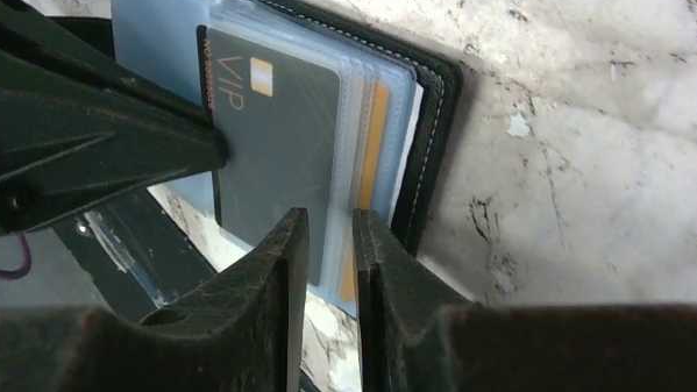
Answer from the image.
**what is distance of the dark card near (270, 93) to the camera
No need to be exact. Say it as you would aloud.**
Sixteen centimetres.

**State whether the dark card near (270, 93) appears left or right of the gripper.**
Left.

